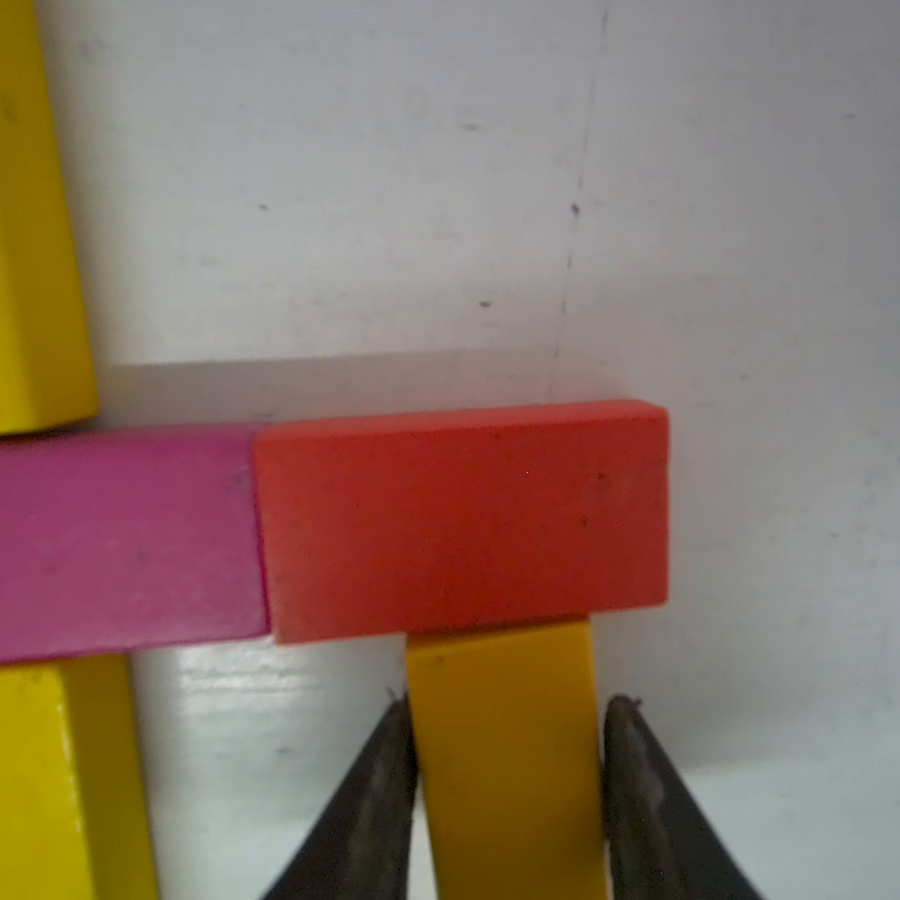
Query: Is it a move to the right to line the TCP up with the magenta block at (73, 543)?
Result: No
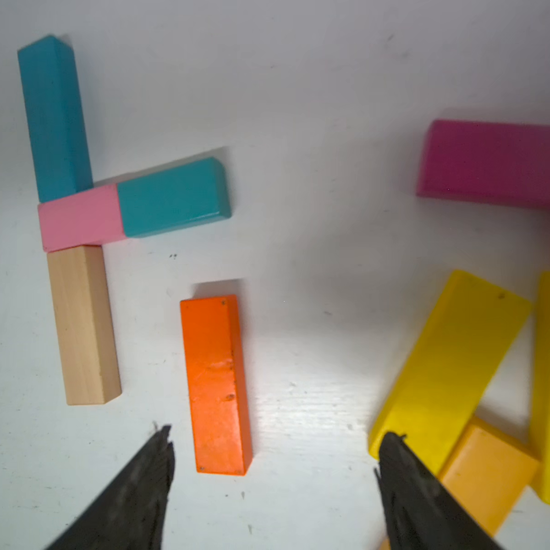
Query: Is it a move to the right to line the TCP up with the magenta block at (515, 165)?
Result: Yes
